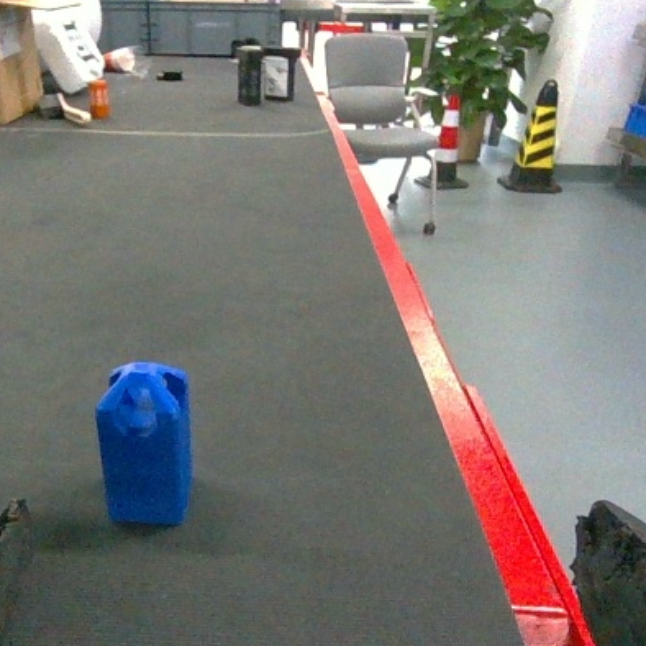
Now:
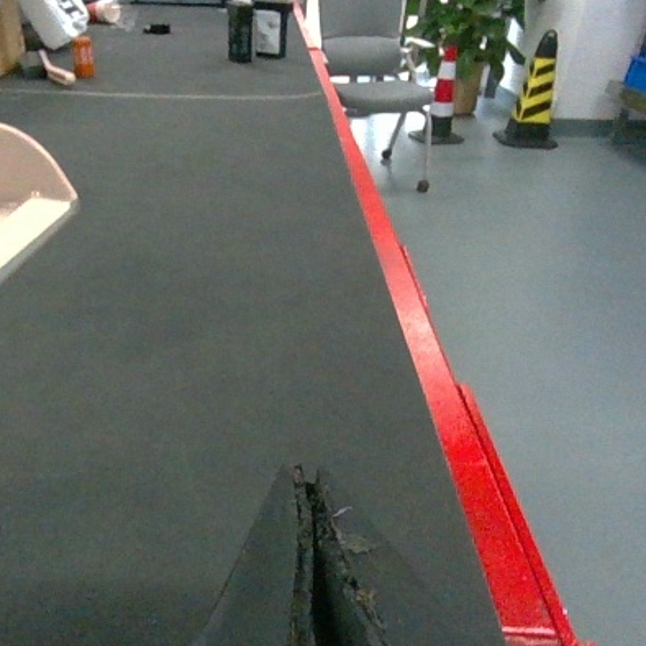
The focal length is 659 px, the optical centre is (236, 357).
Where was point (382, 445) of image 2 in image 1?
[391, 438]
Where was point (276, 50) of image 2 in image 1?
[284, 93]
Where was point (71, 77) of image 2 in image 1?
[87, 117]
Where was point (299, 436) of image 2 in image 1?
[308, 430]
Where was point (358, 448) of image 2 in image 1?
[366, 441]
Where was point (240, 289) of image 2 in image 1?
[249, 301]
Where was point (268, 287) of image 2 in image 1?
[277, 299]
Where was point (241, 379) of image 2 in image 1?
[251, 380]
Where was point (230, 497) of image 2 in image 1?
[240, 484]
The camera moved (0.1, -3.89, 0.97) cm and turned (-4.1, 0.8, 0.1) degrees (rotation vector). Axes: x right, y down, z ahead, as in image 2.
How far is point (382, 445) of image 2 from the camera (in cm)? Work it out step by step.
In image 1: (391, 438)
Lens distortion: small
Corrected for the turn = (391, 438) rotated by (4.1, -0.8, -0.1) degrees = (380, 390)
Parallax in y = 390 - 445 = -55 px
Pixels from centre = 390 - 357 = 33 px
Depth = (focal length * move down - pixels from centre * move ahead) / parallax = (659 * (-3.89) - 33 * 0.97) / (-55) = (-2563.51 - 32.01) / (-55) = -2595.52 / (-55) = 47.2 cm
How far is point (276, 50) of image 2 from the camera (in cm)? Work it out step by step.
In image 1: (284, 93)
Lens distortion: small
Corrected for the turn = (284, 93) rotated by (4.1, -0.8, -0.1) degrees = (276, 37)
Parallax in y = 37 - 50 = -13 px
Pixels from centre = 37 - 357 = -320 px
Depth = (focal length * move down - pixels from centre * move ahead) / parallax = (659 * (-3.89) - (-320) * 0.97) / (-13) = (-2563.51 - (-310.4)) / (-13) = -2253.11 / (-13) = 173.3 cm
